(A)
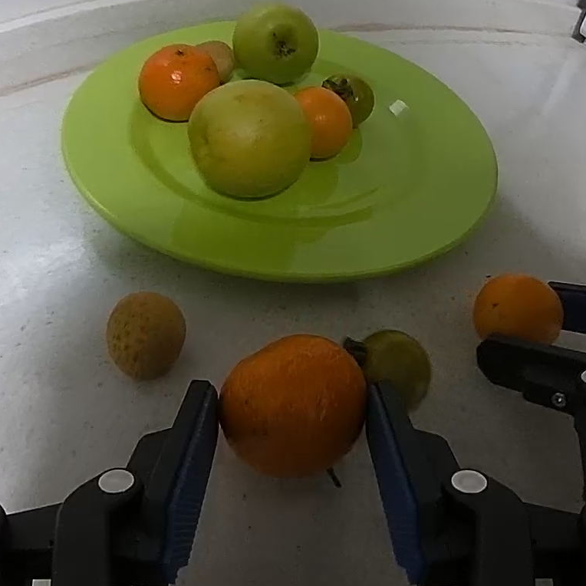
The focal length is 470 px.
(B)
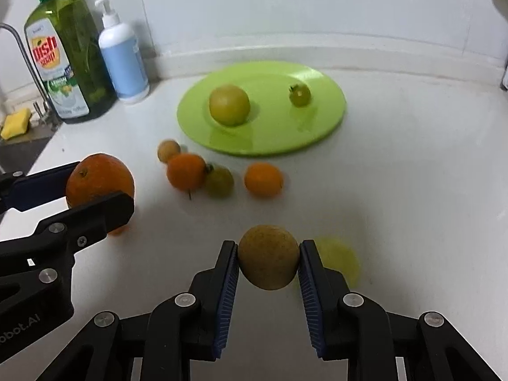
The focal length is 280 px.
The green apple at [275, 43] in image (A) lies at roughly 241 mm from the camera.
